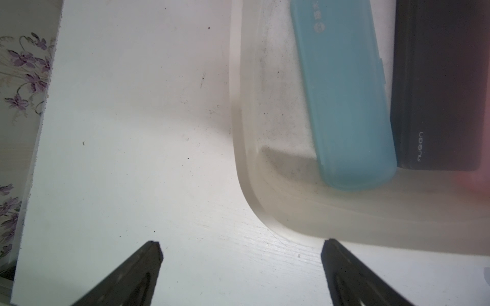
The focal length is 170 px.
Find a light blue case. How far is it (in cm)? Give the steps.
Position in the image: (334, 24)
Edge pixels: (306, 98), (383, 85)
Size in pixels = sqrt((383 - 306)**2 + (98 - 85)**2) = 78 px
True size ~ 7.8 cm
Distance = focal length * true size / size in pixels = 170 * 7.8 / 78 = 17.0 cm
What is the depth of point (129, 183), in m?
0.214
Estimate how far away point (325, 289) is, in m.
0.208
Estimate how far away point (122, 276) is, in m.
0.068
